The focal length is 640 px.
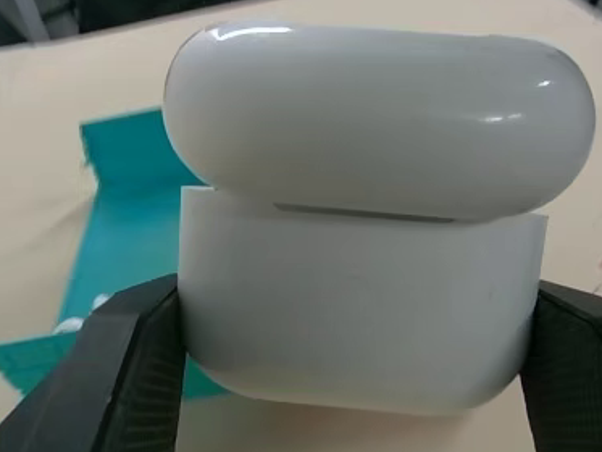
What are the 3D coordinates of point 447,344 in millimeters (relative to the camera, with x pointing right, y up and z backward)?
(19, -16, -83)

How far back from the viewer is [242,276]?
85mm

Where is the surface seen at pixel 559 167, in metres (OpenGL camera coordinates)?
(0.031, 0.007, -0.077)

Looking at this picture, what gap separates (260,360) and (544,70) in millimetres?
53

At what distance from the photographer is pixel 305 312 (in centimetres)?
8.3

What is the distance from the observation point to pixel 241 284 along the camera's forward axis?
8.5cm

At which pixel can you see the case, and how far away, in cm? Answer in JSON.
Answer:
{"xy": [367, 272], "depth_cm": 8.2}

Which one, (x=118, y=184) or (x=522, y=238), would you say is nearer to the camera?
(x=522, y=238)

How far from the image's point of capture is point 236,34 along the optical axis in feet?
0.270

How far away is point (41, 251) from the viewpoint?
30.6 centimetres

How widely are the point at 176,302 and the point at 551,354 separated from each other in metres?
0.053

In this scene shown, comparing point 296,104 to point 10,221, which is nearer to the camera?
point 296,104

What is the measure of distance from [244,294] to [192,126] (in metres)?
0.023

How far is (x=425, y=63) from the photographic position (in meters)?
0.076

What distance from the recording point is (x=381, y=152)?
76 mm

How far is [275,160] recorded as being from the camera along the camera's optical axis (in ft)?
0.256
